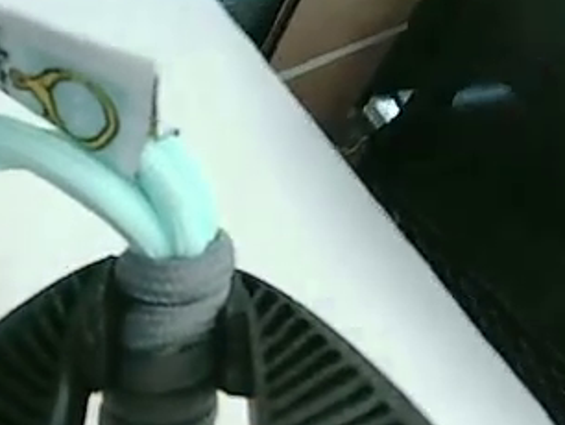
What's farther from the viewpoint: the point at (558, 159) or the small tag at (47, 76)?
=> The point at (558, 159) is the farther one.
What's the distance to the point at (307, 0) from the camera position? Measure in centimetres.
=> It's about 126.3 cm away.
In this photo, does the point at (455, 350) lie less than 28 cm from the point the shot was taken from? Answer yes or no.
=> No.
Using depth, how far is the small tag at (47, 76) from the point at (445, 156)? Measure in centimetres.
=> My estimate is 65.6 cm.
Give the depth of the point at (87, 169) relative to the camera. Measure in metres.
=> 0.114 m from the camera.
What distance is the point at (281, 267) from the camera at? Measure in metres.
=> Somewhere near 0.531 m.
